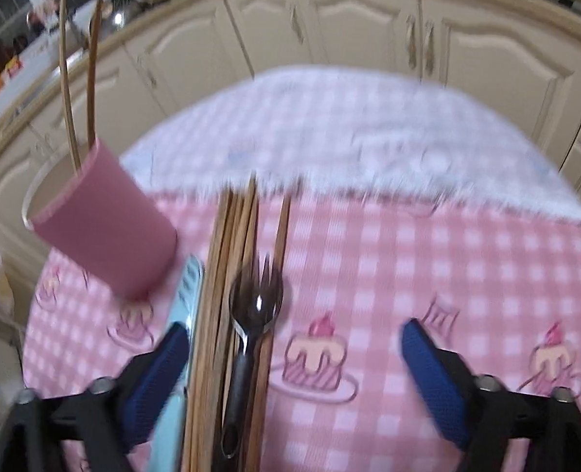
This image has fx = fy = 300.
Prompt: I want to know how far the black fork at pixel (245, 357) is from the surface at (118, 62). (in centimetres) Round it.
Response: 109

Prompt: I want to know how far the surface at (384, 37) is from the surface at (459, 244). (in centimetres) Round it.
Response: 68

Prompt: I want to know how far the surface at (322, 71) is from the surface at (190, 69). (in centimetres) Round it.
Response: 93

